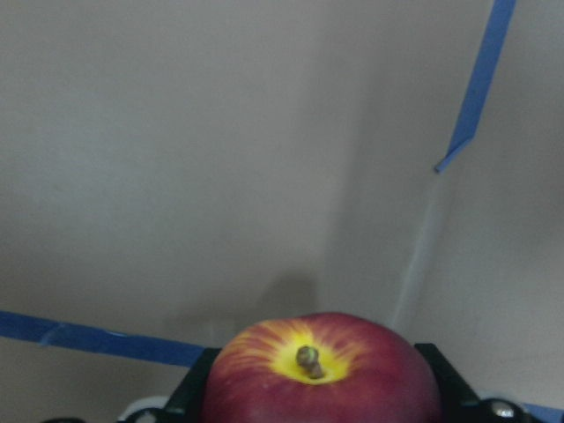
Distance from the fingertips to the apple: thirty-three millimetres.
